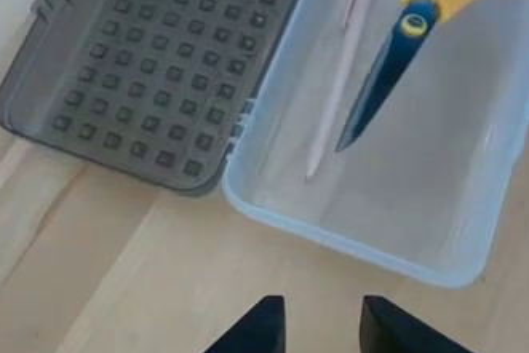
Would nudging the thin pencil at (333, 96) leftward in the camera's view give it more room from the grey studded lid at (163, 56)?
No
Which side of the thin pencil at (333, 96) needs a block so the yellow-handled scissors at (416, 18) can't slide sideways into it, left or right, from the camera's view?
Right
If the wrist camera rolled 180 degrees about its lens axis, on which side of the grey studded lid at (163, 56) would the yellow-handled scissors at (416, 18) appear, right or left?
Left
